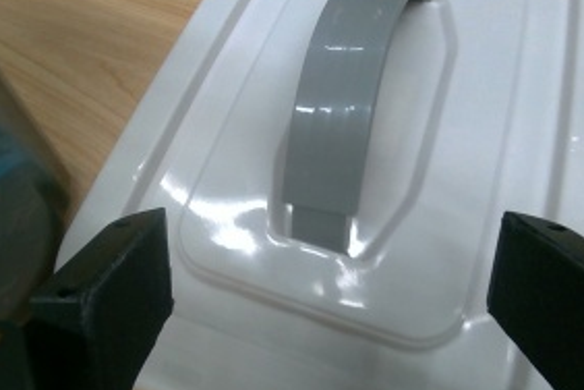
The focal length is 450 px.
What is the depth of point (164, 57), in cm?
19.9
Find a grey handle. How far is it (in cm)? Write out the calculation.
Pixel: (338, 84)
Endpoints: (299, 89), (374, 113)
Span in pixels = √((374 - 299)² + (113 - 89)²) = 79 px
Actual span ≈ 2.3 cm
Distance from the camera = focal length × actual span / span in pixels = 450 × 2.3 / 79 = 13.1 cm
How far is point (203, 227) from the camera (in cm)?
15.4
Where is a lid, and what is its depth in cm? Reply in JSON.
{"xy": [336, 349], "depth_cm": 14.0}
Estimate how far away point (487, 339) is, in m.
0.136
